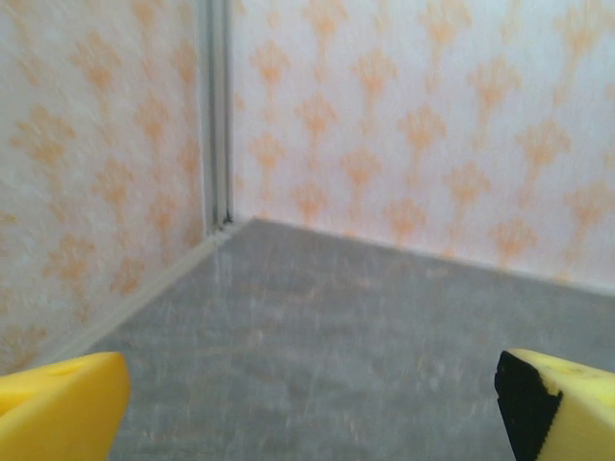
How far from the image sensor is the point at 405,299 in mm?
414

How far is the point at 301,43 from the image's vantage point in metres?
0.50

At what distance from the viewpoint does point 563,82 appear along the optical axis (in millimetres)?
419

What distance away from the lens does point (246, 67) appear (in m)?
0.53

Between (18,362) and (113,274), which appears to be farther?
(113,274)

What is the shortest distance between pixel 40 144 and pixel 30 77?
5.5 cm

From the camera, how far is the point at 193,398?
0.28 m

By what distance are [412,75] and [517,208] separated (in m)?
0.22

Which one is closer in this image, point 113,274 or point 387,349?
point 387,349

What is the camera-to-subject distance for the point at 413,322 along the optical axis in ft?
1.24

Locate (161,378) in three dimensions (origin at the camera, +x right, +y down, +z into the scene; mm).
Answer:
(-110, 115, 293)

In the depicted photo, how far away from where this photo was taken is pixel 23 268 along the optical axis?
1.104ft

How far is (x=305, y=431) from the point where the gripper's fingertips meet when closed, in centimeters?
19.6

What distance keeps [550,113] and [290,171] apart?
0.34 metres

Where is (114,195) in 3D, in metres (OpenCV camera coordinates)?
(-0.210, -0.040, 0.421)

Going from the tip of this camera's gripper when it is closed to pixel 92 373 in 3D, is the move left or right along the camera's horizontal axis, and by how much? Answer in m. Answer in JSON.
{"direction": "left", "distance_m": 0.048}

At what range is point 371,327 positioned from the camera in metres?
0.37

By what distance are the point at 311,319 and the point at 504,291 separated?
239 millimetres

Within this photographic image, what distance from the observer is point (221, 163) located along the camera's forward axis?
0.58m

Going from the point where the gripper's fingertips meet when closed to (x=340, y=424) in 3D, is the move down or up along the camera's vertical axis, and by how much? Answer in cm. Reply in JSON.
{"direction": "down", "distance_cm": 10.2}

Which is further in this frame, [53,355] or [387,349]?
[53,355]

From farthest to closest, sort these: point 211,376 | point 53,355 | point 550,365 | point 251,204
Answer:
1. point 251,204
2. point 53,355
3. point 211,376
4. point 550,365

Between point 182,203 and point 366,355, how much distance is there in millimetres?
347

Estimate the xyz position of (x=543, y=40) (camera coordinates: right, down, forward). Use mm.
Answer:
(265, -210, 412)

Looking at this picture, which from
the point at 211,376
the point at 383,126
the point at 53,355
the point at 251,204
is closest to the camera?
the point at 211,376

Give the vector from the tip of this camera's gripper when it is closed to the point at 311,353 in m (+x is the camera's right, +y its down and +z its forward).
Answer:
(0.007, 0.072, 0.234)

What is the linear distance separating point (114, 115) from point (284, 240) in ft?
0.83
